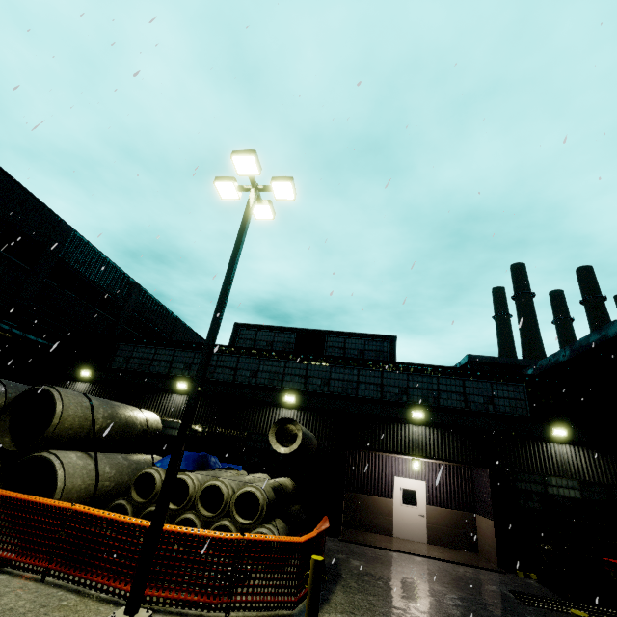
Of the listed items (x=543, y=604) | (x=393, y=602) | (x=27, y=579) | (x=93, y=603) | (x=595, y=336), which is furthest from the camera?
(x=595, y=336)

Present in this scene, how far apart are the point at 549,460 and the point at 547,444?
605 mm

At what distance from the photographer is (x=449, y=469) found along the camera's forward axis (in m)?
15.1

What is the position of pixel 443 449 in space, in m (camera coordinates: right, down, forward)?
(6.05, 6.31, 13.79)

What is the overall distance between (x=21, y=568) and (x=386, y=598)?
7.93 meters

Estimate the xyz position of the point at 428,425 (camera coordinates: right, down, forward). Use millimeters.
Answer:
(5562, 5428, 14297)

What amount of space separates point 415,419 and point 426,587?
655 centimetres

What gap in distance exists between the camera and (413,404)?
1480 cm

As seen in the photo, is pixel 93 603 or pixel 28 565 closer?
pixel 93 603

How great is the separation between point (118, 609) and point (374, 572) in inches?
283

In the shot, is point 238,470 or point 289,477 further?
point 289,477

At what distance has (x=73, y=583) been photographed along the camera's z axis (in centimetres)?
577

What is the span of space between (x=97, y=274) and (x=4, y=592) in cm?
2377

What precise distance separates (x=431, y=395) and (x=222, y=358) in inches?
438

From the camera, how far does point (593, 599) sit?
29.3 feet

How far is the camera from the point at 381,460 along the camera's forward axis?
15672 millimetres

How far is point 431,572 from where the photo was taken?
10.2 metres

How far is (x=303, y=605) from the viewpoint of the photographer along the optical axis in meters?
6.55

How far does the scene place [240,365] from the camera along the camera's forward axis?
1691 cm

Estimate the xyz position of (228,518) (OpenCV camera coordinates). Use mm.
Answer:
(-2270, 5984, 8805)

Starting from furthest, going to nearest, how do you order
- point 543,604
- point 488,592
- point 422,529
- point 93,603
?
point 422,529, point 488,592, point 543,604, point 93,603

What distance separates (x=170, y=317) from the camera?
34344 mm

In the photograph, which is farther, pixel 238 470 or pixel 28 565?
pixel 238 470
